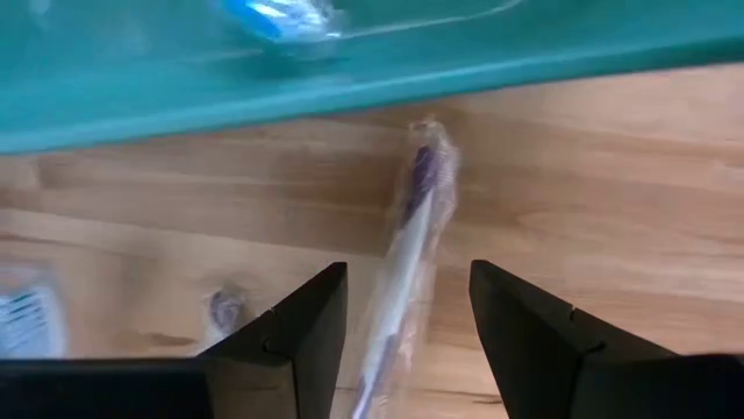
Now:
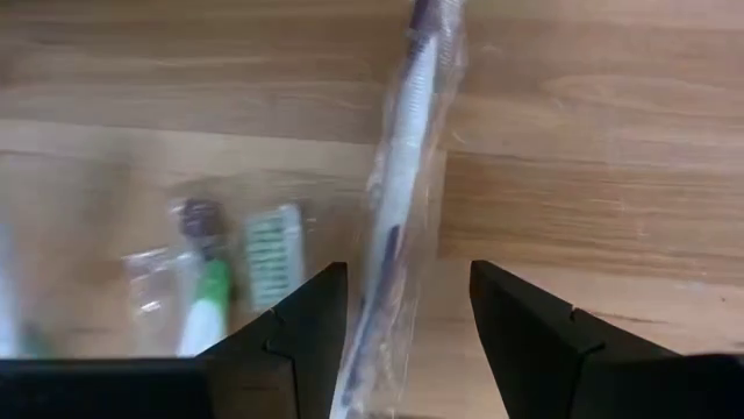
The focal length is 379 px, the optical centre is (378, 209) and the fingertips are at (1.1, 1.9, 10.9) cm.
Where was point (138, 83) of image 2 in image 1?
[169, 193]
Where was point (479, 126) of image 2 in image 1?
[464, 246]
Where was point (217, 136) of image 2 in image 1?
[241, 242]
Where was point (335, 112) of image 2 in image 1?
[341, 229]
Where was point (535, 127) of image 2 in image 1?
[510, 250]
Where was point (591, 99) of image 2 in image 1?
[557, 231]
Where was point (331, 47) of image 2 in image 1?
[338, 177]
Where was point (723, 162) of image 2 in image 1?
[658, 284]
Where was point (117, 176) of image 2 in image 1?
[150, 267]
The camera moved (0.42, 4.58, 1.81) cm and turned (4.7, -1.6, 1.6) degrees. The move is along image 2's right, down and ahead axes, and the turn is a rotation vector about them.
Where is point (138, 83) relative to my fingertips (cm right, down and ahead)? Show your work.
Match in image 1: (169, 193)
Lens distortion: small
Corrected for the turn = (169, 193) rotated by (-4.7, 1.6, -1.6) degrees = (183, 230)
Disparity in y = 230 - 83 = 147 px
Pixels from centre = 230 - 209 = 21 px
Depth = (focal length * move down - pixels from centre * move ahead) / disparity = (379 * 4.58 - 21 * 1.81) / 147 = (1735.82 - 38.01) / 147 = 1697.81 / 147 = 11.5 cm
Right of the camera = (x - centre x) * depth / focal length = (138 - 378) * 11.5 / 379 = -7.3 cm
Down from the camera = (y - centre y) * depth / focal length = (83 - 209) * 11.5 / 379 = -3.8 cm
Offset = (right, down, depth) - fingertips = (-7.3, -3.8, 11.5) - (1.1, 1.9, 10.9) = (-8.4, -5.7, 0.6) cm
Would the fingertips close on that exact spot? no
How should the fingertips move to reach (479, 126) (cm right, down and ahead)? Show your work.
Match in image 1: (464, 246)
Lens distortion: small
Corrected for the turn = (464, 246) rotated by (-4.7, 1.6, -1.6) degrees = (478, 275)
Disparity in y = 275 - 126 = 149 px
Pixels from centre = 275 - 209 = 66 px
Depth = (focal length * move down - pixels from centre * move ahead) / disparity = (379 * 4.58 - 66 * 1.81) / 149 = (1735.82 - 119.46) / 149 = 1616.36 / 149 = 10.8 cm
Right of the camera = (x - centre x) * depth / focal length = (479 - 378) * 10.8 / 379 = 2.9 cm
Down from the camera = (y - centre y) * depth / focal length = (126 - 209) * 10.8 / 379 = -2.4 cm
Offset = (right, down, depth) - fingertips = (2.9, -2.4, 10.8) - (1.1, 1.9, 10.9) = (1.8, -4.3, -0.1) cm
Would the fingertips close on that exact spot? no
